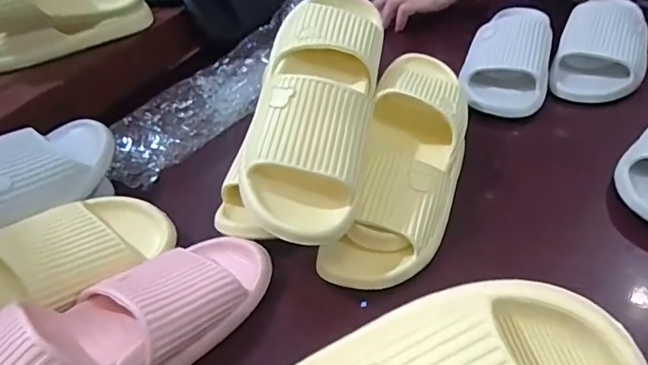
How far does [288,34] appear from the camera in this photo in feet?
1.71

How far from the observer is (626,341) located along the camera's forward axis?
8.39 inches

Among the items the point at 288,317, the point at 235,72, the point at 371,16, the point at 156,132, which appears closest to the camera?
the point at 288,317

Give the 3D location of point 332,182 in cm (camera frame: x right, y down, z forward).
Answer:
(0.9, 0.1, 41.8)

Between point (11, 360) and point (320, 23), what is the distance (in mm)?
376

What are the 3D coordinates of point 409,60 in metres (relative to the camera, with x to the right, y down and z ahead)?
(0.100, -0.138, 0.586)

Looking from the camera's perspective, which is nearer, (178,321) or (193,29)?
(178,321)

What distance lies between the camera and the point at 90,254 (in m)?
0.45

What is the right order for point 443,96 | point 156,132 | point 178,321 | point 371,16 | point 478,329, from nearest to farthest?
1. point 478,329
2. point 178,321
3. point 443,96
4. point 371,16
5. point 156,132

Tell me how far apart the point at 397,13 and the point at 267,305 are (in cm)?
52.1

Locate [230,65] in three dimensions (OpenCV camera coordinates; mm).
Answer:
(-125, -159, 734)

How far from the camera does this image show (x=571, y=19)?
0.65m

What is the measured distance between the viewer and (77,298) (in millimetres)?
420

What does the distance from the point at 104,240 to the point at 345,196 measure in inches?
8.58

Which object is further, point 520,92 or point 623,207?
point 520,92

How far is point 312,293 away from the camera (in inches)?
17.70

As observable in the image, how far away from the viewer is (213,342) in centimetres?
41.4

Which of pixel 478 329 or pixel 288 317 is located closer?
pixel 478 329

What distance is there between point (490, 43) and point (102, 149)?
0.47 meters

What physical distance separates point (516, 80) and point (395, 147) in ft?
0.79

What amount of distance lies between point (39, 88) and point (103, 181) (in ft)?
0.55

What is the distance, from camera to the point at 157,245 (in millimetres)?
487

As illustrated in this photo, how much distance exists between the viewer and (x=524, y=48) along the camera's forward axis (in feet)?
2.06
